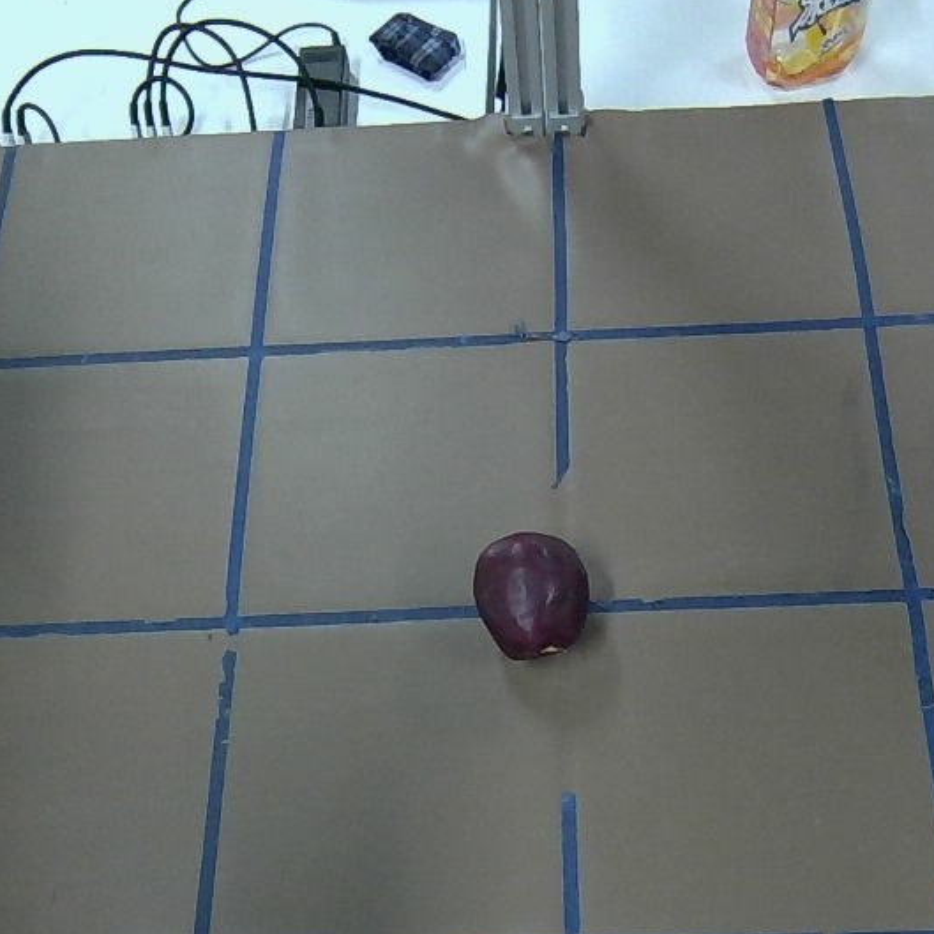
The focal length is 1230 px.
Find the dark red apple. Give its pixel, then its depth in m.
(530, 590), 0.816 m
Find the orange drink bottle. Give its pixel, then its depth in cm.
(790, 39), 113.8 cm
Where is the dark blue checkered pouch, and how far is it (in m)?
(410, 43), 1.208 m
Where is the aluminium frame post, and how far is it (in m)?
(542, 90), 1.023 m
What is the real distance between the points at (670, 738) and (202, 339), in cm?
50.3
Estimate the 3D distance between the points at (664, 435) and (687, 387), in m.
0.045
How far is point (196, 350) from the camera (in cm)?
99.7
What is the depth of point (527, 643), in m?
0.820
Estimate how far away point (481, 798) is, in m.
0.830
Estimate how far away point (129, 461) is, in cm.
95.7
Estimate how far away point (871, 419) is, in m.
0.940
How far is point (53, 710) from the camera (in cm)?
87.3
